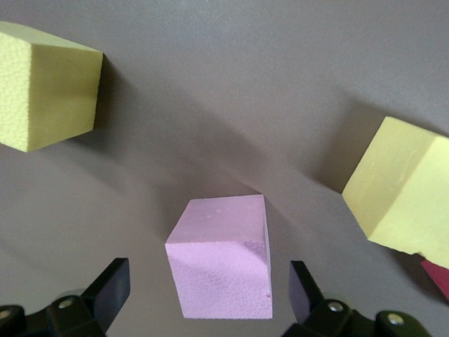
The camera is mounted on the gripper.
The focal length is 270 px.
With the picture turned half a revolution, where would the pink block near 438,273 lie relative to the gripper, left or right? -> left
Measured horizontally, which side edge of the photo is a longer distance from the yellow matte cube near 396,189: left or right? -> left
